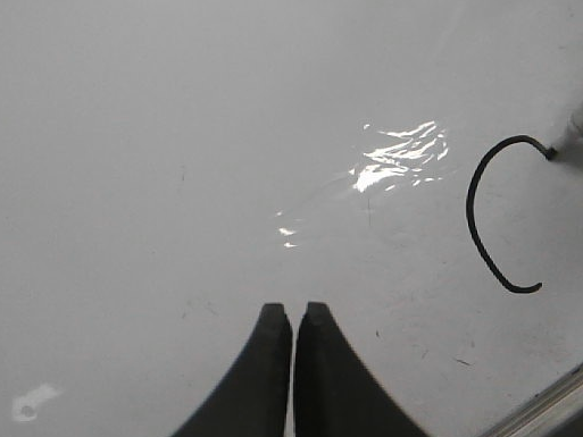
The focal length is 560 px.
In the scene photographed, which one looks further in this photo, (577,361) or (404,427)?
(577,361)

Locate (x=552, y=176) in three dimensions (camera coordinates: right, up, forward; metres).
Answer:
(0.140, 0.023, 0.301)

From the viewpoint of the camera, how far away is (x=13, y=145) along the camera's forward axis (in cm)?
30.4

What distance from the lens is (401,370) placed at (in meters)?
0.30

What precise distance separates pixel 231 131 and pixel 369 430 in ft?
0.81

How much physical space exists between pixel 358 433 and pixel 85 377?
10.18 inches

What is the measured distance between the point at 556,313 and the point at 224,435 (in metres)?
0.27

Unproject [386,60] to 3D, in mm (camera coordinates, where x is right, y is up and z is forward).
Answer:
(53, 87, 305)

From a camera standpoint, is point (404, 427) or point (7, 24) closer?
point (404, 427)

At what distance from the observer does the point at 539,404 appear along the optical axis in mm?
295

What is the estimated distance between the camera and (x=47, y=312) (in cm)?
29.8

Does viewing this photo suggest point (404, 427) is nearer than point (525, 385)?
Yes

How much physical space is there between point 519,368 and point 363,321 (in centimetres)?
8.4

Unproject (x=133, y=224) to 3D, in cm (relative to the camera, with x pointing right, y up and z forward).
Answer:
(-8.4, -0.3, 30.1)

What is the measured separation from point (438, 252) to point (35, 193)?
217 mm

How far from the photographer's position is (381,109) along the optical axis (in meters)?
0.30

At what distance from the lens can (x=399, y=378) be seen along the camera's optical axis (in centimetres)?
29.6

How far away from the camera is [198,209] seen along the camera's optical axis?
30.1 cm

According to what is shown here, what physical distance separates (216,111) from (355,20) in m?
0.09

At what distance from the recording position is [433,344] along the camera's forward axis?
0.974ft

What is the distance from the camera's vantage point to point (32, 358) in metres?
0.30
